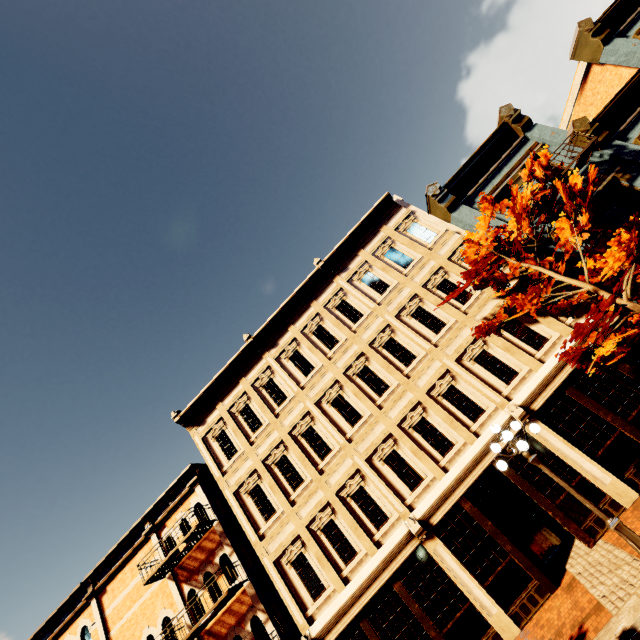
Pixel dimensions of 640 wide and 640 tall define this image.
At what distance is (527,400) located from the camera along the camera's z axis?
10562 millimetres

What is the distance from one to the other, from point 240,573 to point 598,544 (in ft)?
40.3

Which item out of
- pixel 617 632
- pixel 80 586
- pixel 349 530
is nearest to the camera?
pixel 617 632

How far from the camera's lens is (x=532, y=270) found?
1063 centimetres

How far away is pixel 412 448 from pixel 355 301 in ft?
21.7

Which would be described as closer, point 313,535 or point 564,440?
point 564,440

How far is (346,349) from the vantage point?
13898 millimetres

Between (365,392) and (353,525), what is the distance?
4675mm

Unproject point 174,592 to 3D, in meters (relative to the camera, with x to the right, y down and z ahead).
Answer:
(-6.18, 11.58, 13.59)

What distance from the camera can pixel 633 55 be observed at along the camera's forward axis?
1373 centimetres

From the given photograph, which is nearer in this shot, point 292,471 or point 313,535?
point 313,535

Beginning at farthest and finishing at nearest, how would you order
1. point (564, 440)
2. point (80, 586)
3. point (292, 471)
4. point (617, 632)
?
1. point (80, 586)
2. point (292, 471)
3. point (564, 440)
4. point (617, 632)

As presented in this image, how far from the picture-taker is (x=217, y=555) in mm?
13656

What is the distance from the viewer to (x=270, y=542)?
1209cm

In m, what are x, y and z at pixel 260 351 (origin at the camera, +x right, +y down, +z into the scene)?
(-2.87, 1.52, 15.45)

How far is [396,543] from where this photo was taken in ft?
34.0

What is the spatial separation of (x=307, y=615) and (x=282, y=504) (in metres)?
3.41

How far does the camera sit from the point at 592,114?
54.8ft

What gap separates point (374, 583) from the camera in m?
10.3

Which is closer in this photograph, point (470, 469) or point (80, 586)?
point (470, 469)

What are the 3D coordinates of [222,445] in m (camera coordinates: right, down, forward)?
(-4.44, 5.71, 14.56)

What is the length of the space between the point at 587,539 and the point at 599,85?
19.7 m

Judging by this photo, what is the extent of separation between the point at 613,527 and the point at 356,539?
7.38 metres
